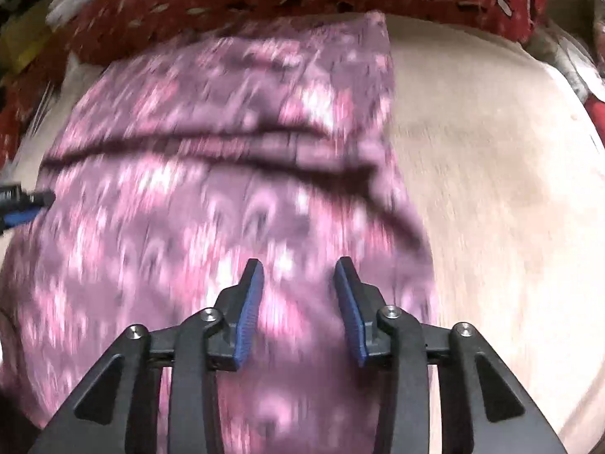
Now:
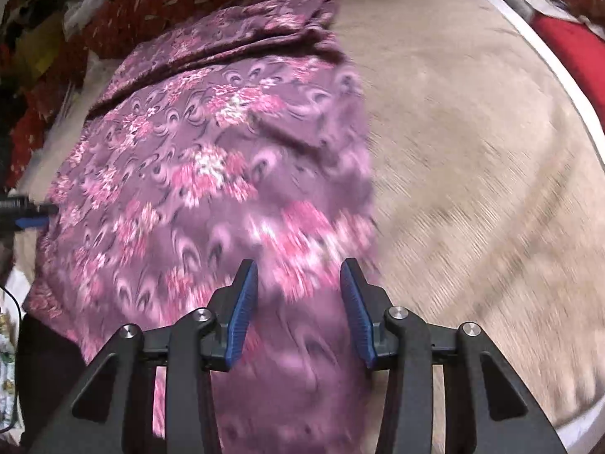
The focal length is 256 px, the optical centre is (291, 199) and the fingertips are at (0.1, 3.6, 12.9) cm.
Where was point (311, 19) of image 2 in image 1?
[364, 121]
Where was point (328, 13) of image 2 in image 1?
[385, 102]
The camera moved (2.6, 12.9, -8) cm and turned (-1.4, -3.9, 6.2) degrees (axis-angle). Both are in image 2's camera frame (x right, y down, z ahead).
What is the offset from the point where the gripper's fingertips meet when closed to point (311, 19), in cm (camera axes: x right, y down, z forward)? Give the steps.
Match in image 1: (364, 121)
Lens distortion: too large to triangulate
Estimated depth ≈ 22.0 cm
Right of the camera ≈ 2.0 cm
Down from the camera ≈ -18.9 cm
From the fingertips = (right, down, depth) - fingertips = (2.0, -18.9, 22.0) - (0.1, 3.6, 12.9) = (1.9, -22.5, 9.1) cm
Is that point where the fingertips would close? no
